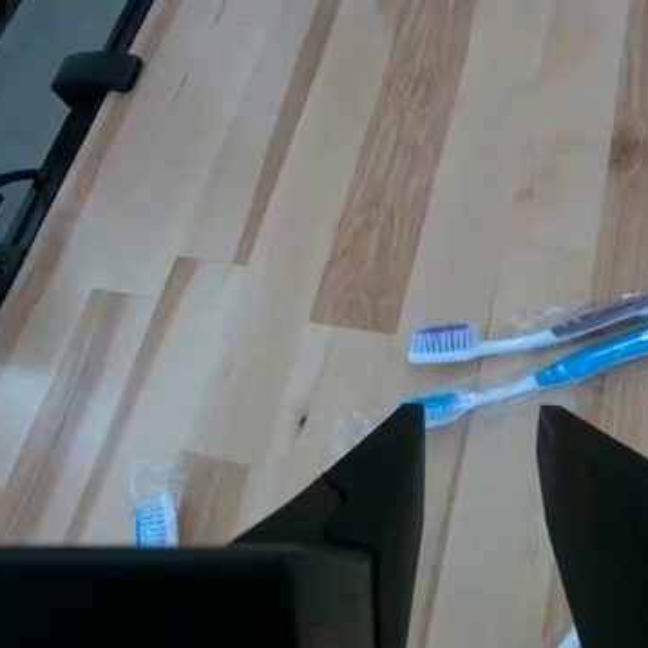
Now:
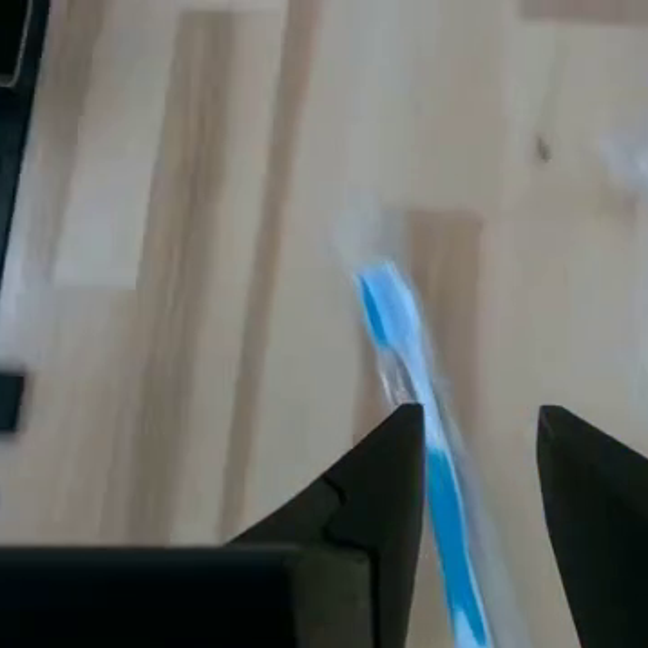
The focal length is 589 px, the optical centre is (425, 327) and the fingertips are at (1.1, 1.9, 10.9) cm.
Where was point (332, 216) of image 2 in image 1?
[145, 452]
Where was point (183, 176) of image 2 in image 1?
[58, 414]
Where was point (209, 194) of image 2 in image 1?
[71, 428]
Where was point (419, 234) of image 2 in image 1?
[204, 471]
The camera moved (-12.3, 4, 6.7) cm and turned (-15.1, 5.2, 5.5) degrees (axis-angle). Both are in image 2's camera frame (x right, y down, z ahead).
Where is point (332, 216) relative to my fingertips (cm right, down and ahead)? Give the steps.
Same point in image 1: (145, 452)
Lens distortion: small
With the camera's turn undone = (145, 452) rotated by (15.1, -5.2, -5.5) degrees = (91, 326)
Disparity in x = 91 − 332 = -241 px
Pixels from centre = 91 − 425 = -334 px
Depth = (focal length × move right − pixels from centre × move ahead) / disparity = (589 × (-12.3) − (-334) × 6.7) / (-241) = (-7244.7 − (-2237.8)) / (-241) = -5006.9 / (-241) = 20.8 cm
Right of the camera = (x − centre x) × depth / focal length = (332 − 425) × 20.8 / 589 = -3.3 cm
Down from the camera = (y − centre y) × depth / focal length = (216 − 327) × 20.8 / 589 = -3.9 cm
From the fingertips = (right, down, depth) − fingertips = (-3.3, -3.9, 20.8) − (1.1, 1.9, 10.9) = (-4.4, -5.8, 9.9) cm
If I closed now, would that point be between the fingertips? no
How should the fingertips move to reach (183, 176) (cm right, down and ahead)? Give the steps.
Same point in image 1: (58, 414)
Lens distortion: small
With the camera's turn undone = (58, 414) rotated by (15.1, -5.2, -5.5) degrees = (-12, 298)
Disparity in x = -12 − 183 = -195 px
Pixels from centre = -12 − 425 = -437 px
Depth = (focal length × move right − pixels from centre × move ahead) / disparity = (589 × (-12.3) − (-437) × 6.7) / (-195) = (-7244.7 − (-2927.9)) / (-195) = -4316.8 / (-195) = 22.1 cm
Right of the camera = (x − centre x) × depth / focal length = (183 − 425) × 22.1 / 589 = -9.1 cm
Down from the camera = (y − centre y) × depth / focal length = (176 − 327) × 22.1 / 589 = -5.7 cm
From the fingertips = (right, down, depth) − fingertips = (-9.1, -5.7, 22.1) − (1.1, 1.9, 10.9) = (-10.2, -7.6, 11.2) cm
If I closed now, would that point be between the fingertips? no
